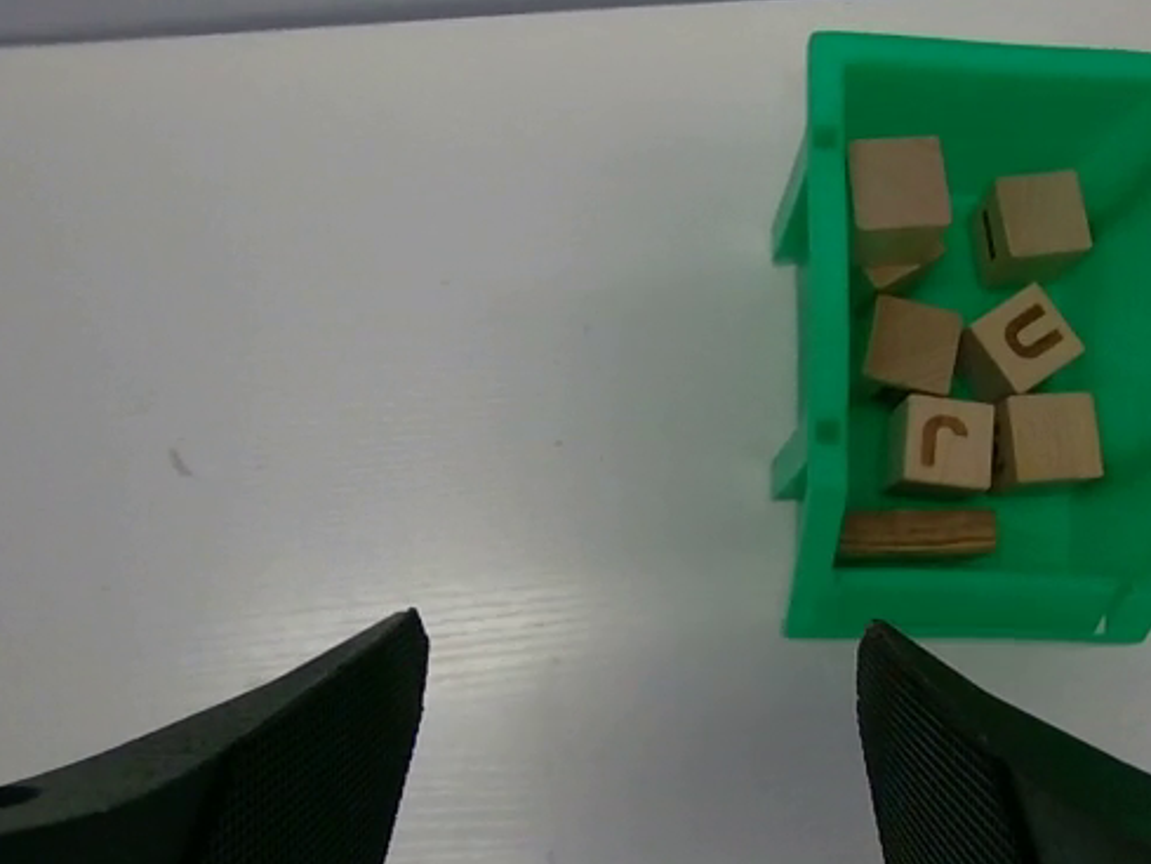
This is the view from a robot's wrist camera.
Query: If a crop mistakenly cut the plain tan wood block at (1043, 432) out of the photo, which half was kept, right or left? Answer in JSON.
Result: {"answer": "left"}
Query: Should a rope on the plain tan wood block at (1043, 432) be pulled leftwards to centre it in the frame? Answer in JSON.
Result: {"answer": "yes"}
